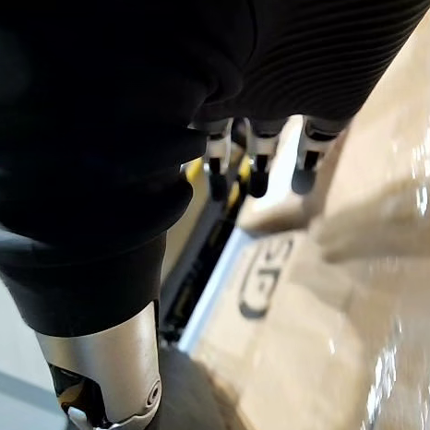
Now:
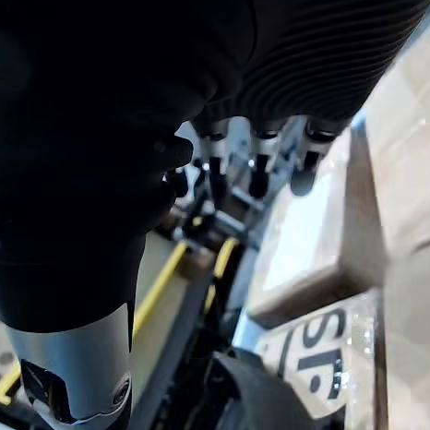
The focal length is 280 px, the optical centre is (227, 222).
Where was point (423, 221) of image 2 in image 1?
[373, 190]
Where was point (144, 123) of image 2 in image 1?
on the gripper
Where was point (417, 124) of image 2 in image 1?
[419, 74]
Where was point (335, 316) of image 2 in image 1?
[291, 252]
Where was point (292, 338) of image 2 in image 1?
[262, 259]
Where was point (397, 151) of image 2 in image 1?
[391, 103]
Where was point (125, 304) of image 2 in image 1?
on the gripper
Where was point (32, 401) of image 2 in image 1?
on the gripper
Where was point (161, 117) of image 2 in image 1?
on the gripper
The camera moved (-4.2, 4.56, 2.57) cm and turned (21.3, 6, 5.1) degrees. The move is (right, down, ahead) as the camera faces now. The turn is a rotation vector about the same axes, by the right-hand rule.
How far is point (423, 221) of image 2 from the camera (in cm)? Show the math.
Match in image 1: (373, 190)
Lens distortion: small
With the camera's turn undone = (373, 190) rotated by (-21.3, -6, -5.1) degrees = (341, 283)
Shift in x = 341 - 423 = -82 px
Pixels from centre = 341 - 227 = 114 px
Depth = (focal length * move right - pixels from centre * move ahead) / shift = (280 * (-4.2) - 114 * 2.57) / (-82) = (-1176 - 292.98) / (-82) = -1468.98 / (-82) = 17.9 cm
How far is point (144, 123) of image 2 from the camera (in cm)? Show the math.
Match in image 1: it moves with the camera, so can't triangulate
Depth ≈ 5.2 cm
